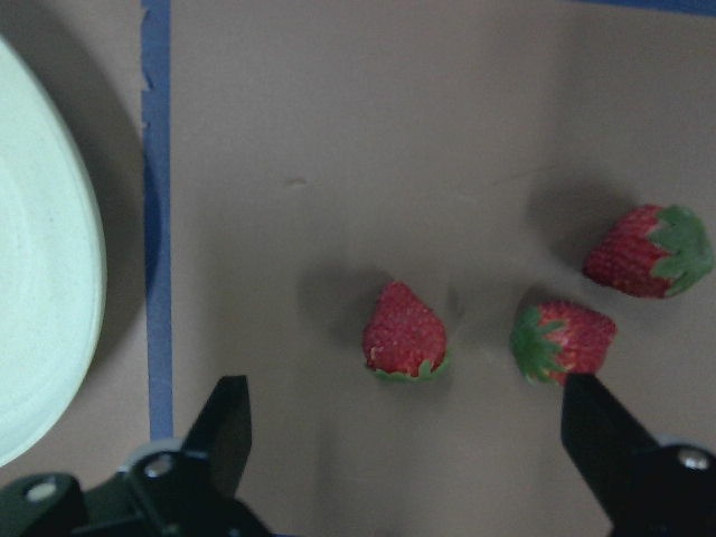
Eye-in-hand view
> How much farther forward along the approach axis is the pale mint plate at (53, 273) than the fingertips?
approx. 30 millimeters
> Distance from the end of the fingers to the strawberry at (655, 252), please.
approx. 89 millimeters
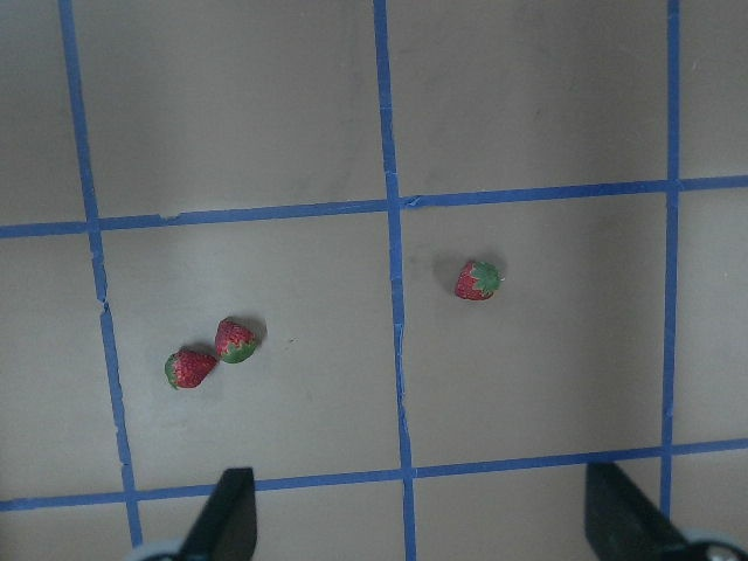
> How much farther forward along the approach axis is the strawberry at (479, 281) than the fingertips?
approx. 276 millimeters
